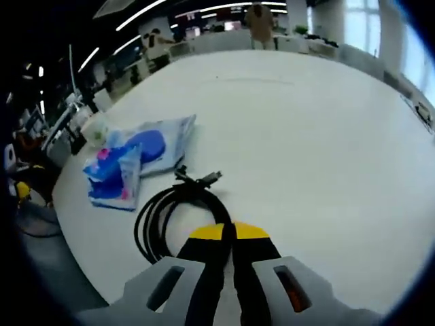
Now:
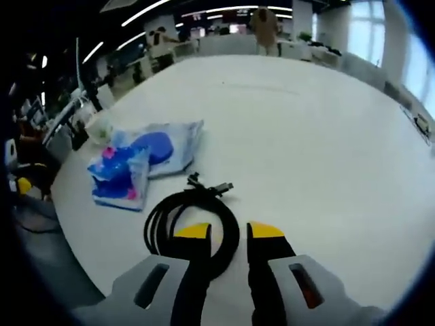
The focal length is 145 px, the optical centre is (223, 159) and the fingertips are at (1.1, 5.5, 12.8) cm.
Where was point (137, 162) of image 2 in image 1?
[128, 161]
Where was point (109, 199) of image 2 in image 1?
[105, 200]
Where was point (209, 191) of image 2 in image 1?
[198, 184]
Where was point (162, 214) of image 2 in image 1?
[154, 213]
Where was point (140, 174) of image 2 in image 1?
[131, 172]
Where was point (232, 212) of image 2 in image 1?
[225, 208]
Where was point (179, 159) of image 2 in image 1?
[171, 156]
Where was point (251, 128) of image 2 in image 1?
[245, 120]
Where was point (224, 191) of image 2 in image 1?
[213, 181]
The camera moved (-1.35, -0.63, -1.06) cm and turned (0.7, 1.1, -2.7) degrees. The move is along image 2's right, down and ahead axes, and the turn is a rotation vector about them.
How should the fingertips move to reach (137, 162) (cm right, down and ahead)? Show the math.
In image 1: (128, 161)
Lens distortion: too large to triangulate
Depth by eye: about 17.4 cm
Right of the camera: about -11.8 cm
Down from the camera: about 0.4 cm
From the fingertips = (right, down, depth) - fingertips = (-11.8, 0.4, 17.4) - (1.1, 5.5, 12.8) = (-12.9, -5.1, 4.6) cm
Would the fingertips close on that exact spot? no
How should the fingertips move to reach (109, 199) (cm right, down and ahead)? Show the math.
In image 1: (105, 200)
Lens distortion: too large to triangulate
Depth by eye: about 17.4 cm
Right of the camera: about -18.4 cm
Down from the camera: about 6.5 cm
From the fingertips = (right, down, depth) - fingertips = (-18.4, 6.5, 17.4) - (1.1, 5.5, 12.8) = (-19.5, 1.0, 4.6) cm
Would the fingertips close on that exact spot? no
